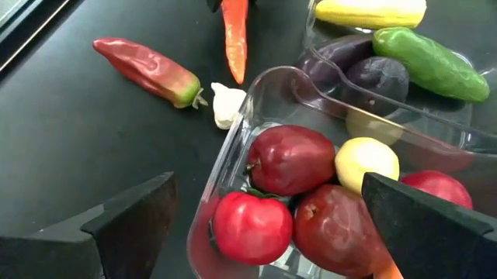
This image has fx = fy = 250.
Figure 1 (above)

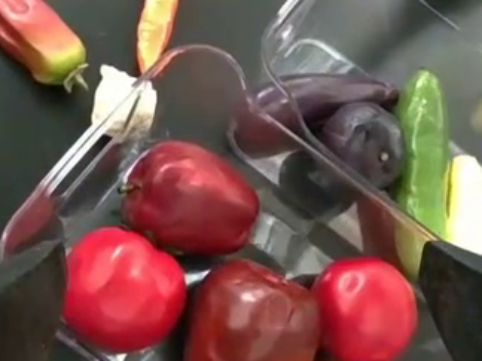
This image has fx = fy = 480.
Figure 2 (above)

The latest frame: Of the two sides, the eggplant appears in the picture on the right.
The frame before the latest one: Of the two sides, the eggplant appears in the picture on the right.
